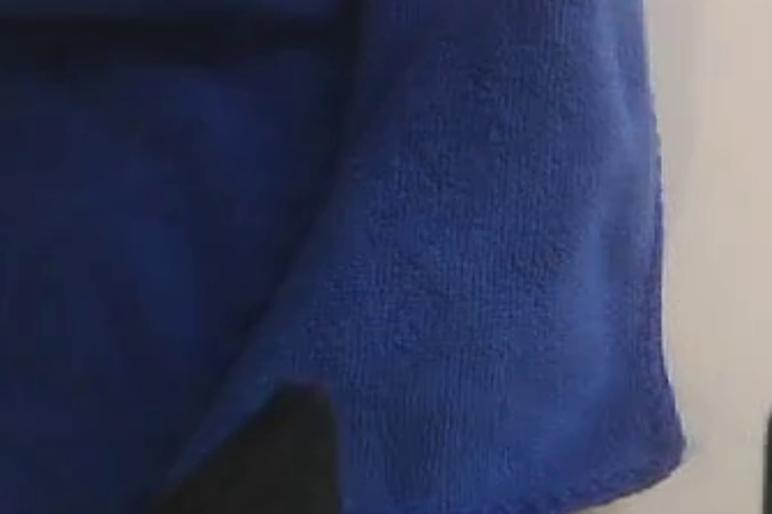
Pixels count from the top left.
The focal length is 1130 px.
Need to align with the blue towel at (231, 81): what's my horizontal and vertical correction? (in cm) left 5.7 and up 1.5
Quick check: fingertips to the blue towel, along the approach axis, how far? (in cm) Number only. 10.3
